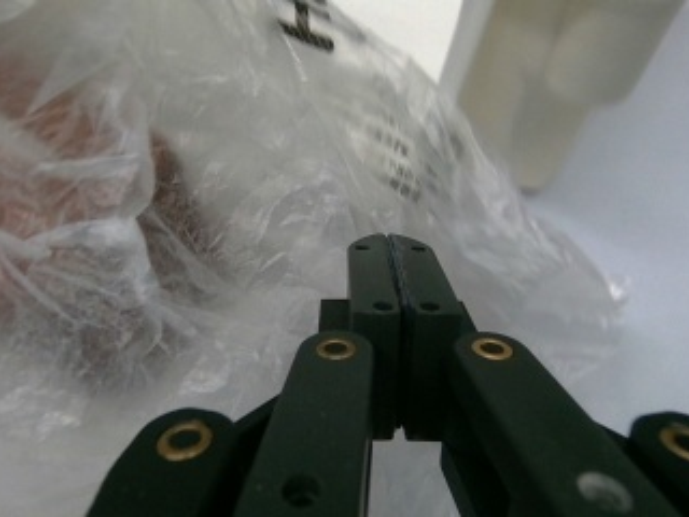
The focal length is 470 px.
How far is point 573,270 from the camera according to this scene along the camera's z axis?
0.13 metres

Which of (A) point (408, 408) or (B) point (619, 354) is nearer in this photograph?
(A) point (408, 408)

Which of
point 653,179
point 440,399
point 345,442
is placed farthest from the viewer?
point 653,179

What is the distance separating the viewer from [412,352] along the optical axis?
0.08m

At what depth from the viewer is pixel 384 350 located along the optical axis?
0.08 metres

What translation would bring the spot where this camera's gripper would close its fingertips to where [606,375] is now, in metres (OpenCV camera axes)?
(0.059, 0.022, 0.008)

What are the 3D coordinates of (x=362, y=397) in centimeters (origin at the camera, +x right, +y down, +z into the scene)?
(0.2, 1.9, 6.3)

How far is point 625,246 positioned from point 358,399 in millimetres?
117

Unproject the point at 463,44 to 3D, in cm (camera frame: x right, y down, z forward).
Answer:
(2.4, -4.3, 9.3)

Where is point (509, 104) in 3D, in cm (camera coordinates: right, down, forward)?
(3.8, -3.6, 10.9)

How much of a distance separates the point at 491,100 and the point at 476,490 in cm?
8.1

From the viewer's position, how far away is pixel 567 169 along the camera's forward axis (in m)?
0.16

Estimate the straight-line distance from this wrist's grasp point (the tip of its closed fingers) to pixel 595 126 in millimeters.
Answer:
114

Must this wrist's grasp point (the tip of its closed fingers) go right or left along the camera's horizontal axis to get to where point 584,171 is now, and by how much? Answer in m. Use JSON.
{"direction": "right", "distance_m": 0.072}

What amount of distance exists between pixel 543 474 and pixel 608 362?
0.283ft

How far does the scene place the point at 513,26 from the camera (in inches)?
3.54

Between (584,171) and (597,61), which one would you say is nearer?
(597,61)

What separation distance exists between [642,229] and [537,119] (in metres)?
0.06

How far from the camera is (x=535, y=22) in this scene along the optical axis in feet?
0.29

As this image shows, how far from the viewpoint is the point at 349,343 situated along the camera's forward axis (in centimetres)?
7.4

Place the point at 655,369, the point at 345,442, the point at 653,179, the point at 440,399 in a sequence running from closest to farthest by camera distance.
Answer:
the point at 345,442, the point at 440,399, the point at 655,369, the point at 653,179

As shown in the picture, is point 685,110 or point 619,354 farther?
point 685,110

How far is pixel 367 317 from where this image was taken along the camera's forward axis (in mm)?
79

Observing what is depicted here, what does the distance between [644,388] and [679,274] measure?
0.04 m

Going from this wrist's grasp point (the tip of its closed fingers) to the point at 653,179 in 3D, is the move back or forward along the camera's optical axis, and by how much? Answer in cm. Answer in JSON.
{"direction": "forward", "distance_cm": 4.2}

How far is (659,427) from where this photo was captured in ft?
0.19

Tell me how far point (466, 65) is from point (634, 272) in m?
0.09
